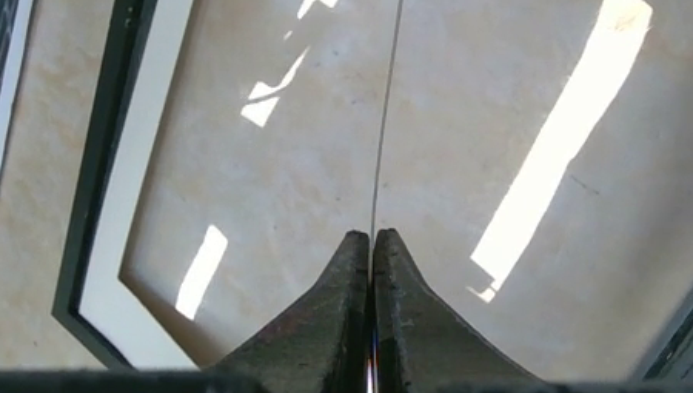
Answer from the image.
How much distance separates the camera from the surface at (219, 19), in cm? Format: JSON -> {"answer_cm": 34.6}
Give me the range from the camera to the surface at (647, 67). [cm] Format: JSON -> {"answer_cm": 23.7}
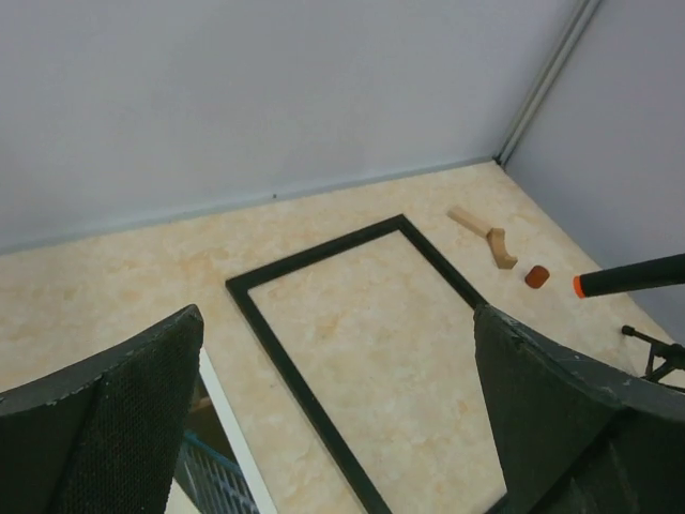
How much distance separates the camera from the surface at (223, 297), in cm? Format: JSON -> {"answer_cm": 64.1}
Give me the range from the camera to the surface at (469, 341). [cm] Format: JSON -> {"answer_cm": 67.9}
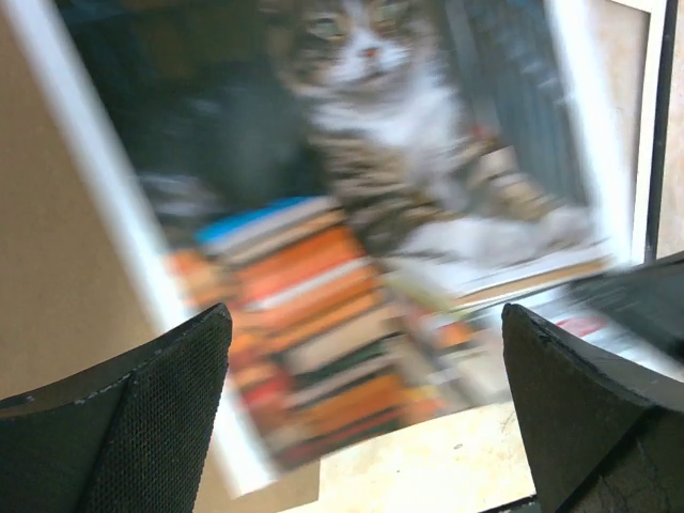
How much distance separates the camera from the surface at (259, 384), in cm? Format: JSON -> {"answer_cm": 32.7}
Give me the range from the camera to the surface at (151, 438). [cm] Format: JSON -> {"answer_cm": 9.5}
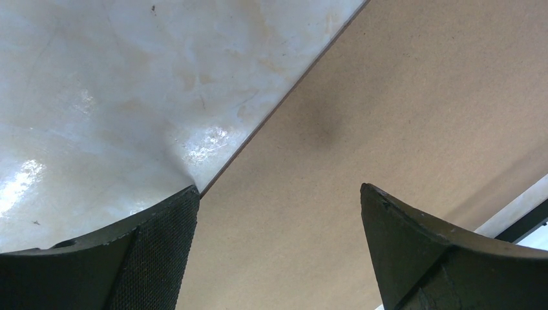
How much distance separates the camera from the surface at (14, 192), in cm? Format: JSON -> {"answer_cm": 11.7}
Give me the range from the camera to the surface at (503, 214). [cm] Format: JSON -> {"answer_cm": 31.2}
